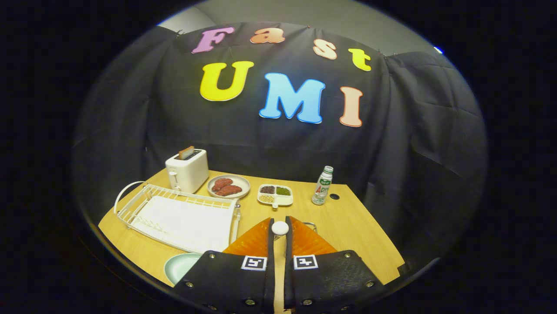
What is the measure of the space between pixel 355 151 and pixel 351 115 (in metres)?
0.271

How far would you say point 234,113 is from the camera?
0.719m

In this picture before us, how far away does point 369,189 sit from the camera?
0.829 meters

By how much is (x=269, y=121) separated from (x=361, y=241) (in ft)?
2.493

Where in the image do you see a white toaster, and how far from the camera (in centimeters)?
[188,171], 49.2 centimeters

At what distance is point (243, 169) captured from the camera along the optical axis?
2.669 ft

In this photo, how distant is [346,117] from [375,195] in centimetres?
62.6

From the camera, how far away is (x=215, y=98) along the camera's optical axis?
0.685 metres

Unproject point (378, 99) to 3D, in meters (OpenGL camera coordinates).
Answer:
(0.679, 0.461, -0.722)

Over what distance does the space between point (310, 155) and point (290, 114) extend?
29.0 cm

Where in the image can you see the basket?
[310,224]

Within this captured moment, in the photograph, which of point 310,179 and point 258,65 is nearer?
point 258,65

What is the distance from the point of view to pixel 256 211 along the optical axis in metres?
0.519

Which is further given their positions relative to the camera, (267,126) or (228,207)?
(267,126)

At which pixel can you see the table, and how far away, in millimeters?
(348,226), 440 millimeters

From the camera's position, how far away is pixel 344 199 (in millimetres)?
663

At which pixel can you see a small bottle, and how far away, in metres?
(322, 186), 0.560 metres

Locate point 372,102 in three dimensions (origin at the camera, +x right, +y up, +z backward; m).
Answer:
(0.622, 0.425, -0.736)

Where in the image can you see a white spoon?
[279,228]

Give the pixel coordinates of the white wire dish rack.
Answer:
(183,214)

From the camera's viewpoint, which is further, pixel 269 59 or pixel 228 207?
pixel 269 59

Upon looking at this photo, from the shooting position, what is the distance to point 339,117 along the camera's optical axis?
76.2 cm

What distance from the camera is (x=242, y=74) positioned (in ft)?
2.149
